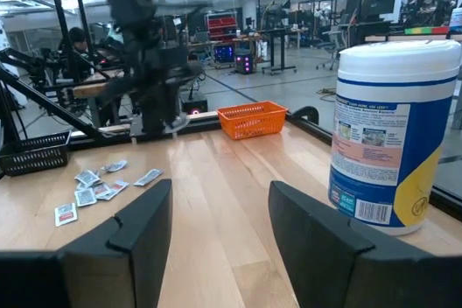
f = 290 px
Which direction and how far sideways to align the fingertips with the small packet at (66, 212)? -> 0.216 meters to the left
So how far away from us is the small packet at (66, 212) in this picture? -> about 0.456 meters
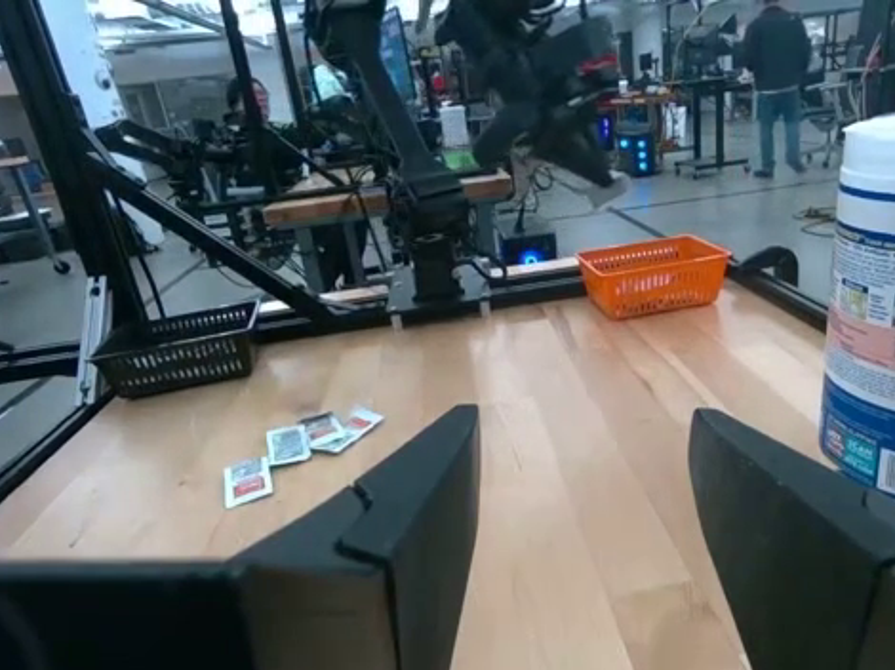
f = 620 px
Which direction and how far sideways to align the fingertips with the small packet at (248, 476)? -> 0.216 meters to the left
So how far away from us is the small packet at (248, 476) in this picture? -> about 0.456 meters
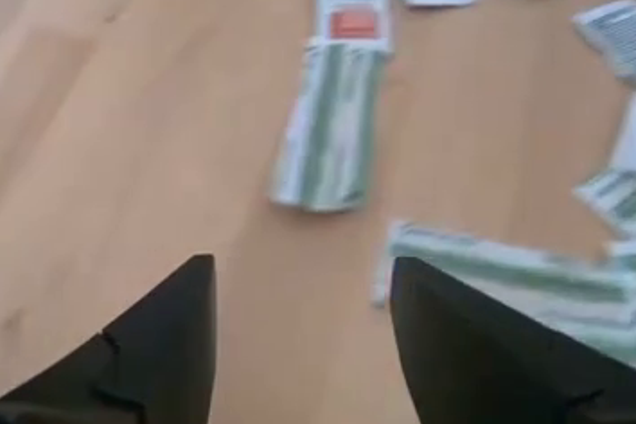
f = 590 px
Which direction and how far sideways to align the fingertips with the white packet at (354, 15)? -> 0.042 meters to the right
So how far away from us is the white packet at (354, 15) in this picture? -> about 0.271 meters
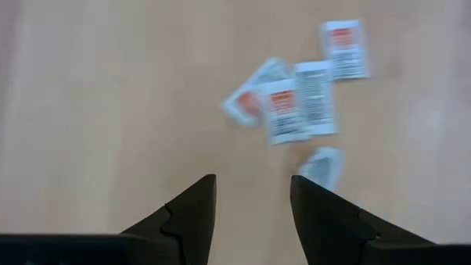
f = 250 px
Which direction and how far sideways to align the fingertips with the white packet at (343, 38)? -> 0.098 meters to the right
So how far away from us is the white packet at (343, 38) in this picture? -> about 0.227 meters
